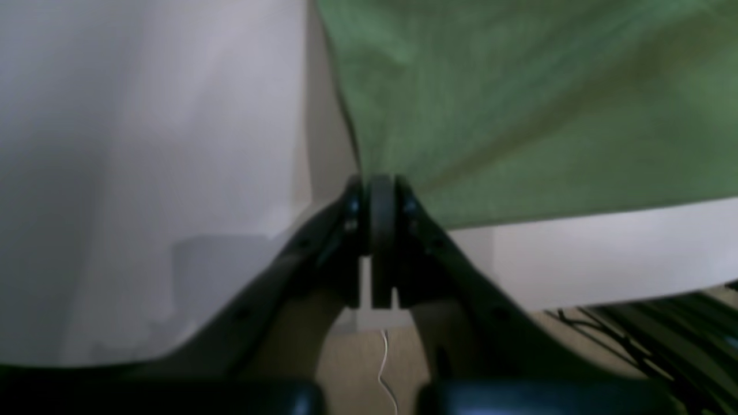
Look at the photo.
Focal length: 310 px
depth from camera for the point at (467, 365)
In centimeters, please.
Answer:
6.4 centimeters
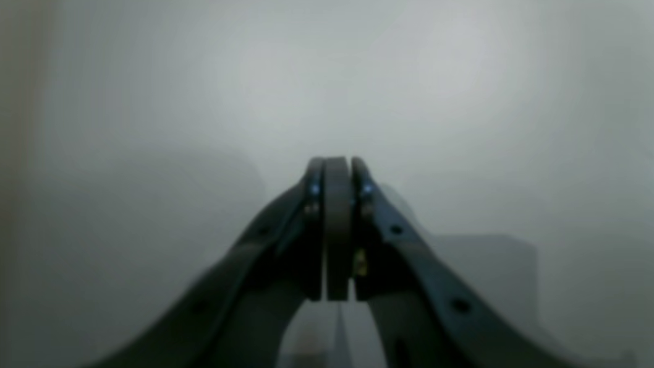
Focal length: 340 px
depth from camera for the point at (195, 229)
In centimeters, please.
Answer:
16.0 centimeters
